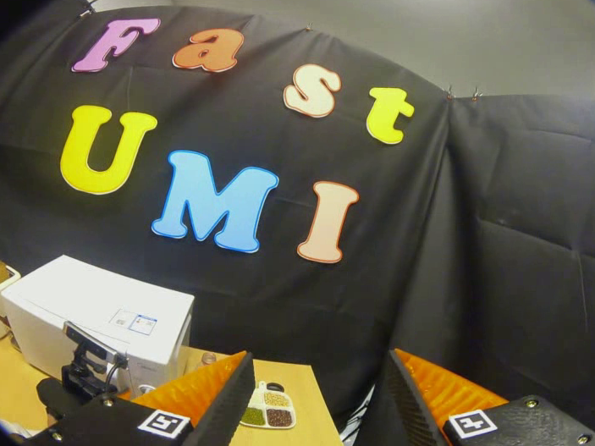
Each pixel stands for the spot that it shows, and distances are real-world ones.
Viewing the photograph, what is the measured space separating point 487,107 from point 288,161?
87.8 cm

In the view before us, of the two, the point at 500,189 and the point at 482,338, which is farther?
the point at 500,189

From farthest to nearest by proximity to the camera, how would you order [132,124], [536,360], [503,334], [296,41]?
1. [296,41]
2. [132,124]
3. [503,334]
4. [536,360]

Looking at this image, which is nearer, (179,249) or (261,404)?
(261,404)

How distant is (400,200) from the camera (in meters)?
0.918

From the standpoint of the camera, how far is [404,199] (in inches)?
36.13

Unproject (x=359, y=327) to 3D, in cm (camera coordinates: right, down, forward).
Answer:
(21.8, 42.7, 89.1)

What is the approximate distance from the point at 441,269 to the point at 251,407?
0.750 meters

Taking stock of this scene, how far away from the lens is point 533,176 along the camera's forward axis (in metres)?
0.622

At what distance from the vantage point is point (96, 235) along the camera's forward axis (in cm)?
65.6

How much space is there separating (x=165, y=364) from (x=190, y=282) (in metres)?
0.397

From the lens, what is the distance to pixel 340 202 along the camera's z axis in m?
0.858

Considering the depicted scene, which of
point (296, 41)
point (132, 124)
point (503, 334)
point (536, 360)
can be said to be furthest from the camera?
point (296, 41)

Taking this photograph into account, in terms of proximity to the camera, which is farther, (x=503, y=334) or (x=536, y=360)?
(x=503, y=334)

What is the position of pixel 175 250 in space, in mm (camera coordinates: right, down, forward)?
(-354, 85, 729)

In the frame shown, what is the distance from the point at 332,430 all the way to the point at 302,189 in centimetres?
78.1

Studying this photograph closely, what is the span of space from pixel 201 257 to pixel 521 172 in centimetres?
107.2

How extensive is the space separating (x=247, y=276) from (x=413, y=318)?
556 millimetres

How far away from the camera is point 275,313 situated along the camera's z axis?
80.9cm

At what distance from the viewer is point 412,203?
905 mm

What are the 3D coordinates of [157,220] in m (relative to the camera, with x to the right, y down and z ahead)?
(-0.405, -0.015, 0.710)

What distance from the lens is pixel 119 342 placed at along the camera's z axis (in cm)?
35.6

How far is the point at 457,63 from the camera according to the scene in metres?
0.988
